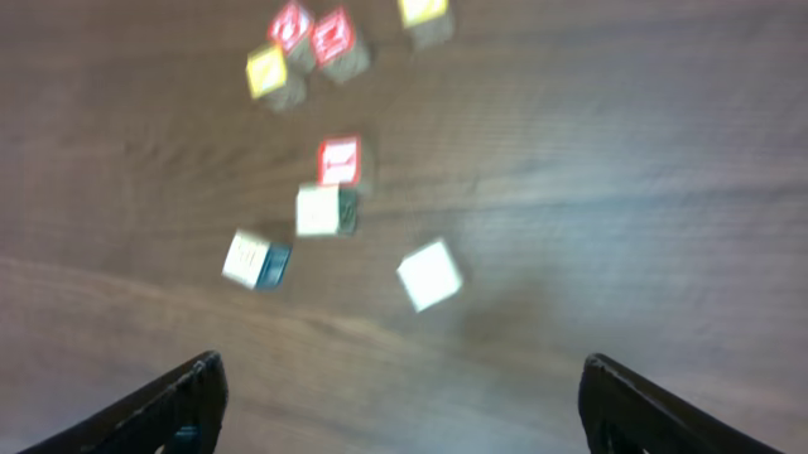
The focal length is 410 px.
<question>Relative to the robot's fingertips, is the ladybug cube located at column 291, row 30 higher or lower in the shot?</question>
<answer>In the shot, the ladybug cube located at column 291, row 30 appears higher than the robot's fingertips.</answer>
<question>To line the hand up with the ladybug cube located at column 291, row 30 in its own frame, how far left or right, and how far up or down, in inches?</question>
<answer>It's 3.2 inches to the left and 3.0 inches up in the gripper's frame.</answer>
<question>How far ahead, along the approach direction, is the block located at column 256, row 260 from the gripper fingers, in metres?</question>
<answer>The block located at column 256, row 260 is 0.176 metres ahead.</answer>
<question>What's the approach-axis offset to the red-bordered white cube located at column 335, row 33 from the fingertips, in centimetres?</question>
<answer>Close to 24.0 centimetres.</answer>
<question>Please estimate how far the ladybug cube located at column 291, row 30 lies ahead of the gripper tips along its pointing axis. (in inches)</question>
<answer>Close to 10.0 inches.</answer>
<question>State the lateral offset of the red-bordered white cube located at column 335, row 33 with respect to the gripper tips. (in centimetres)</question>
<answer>From here, 4.7 centimetres to the left.</answer>
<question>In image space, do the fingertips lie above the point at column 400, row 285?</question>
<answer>No.</answer>
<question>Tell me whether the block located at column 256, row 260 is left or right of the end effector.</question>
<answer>The answer is left.</answer>
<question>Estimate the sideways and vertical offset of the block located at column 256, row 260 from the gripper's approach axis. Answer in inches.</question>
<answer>The alignment correction needed for the block located at column 256, row 260 in the gripper's frame is 4.0 inches to the left and 2.7 inches down.</answer>
